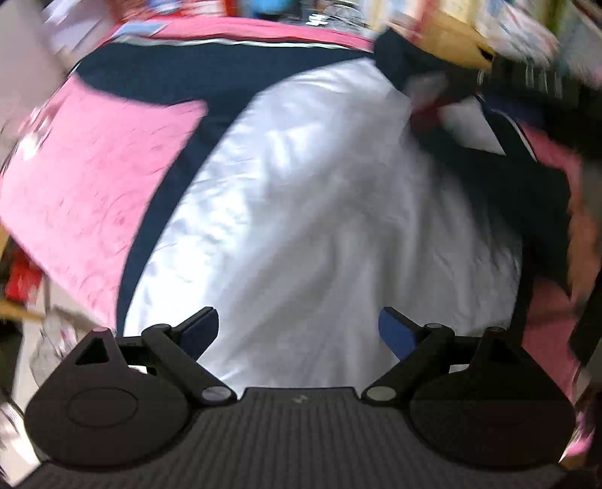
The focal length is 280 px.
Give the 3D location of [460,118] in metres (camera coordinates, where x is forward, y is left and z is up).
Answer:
(0.326, -0.232, 0.183)

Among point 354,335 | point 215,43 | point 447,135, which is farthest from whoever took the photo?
point 215,43

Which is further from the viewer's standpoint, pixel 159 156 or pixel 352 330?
pixel 159 156

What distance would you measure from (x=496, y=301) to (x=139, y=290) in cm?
36.8

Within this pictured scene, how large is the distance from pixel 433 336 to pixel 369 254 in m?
0.174

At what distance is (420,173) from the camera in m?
0.288

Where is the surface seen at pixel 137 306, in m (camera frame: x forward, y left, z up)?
(0.226, 0.151, -0.057)

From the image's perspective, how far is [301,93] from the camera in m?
0.317

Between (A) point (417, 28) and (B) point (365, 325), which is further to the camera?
(A) point (417, 28)

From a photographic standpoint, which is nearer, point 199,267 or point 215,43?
point 199,267

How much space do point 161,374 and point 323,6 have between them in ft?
1.862

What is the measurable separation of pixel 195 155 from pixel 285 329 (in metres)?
0.209

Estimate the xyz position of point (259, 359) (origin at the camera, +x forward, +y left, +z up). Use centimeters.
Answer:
(22.0, 3.3, -9.6)

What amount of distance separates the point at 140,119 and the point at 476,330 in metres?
0.488

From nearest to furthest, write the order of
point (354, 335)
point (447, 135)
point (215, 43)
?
point (354, 335) < point (447, 135) < point (215, 43)

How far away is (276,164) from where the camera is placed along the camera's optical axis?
0.284 meters

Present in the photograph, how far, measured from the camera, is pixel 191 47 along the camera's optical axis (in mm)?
369

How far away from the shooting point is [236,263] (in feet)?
0.811

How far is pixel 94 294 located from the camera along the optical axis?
24.3 centimetres

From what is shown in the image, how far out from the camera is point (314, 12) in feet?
1.252

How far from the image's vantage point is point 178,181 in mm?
278

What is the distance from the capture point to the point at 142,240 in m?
0.256

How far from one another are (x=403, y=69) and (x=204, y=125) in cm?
29.0
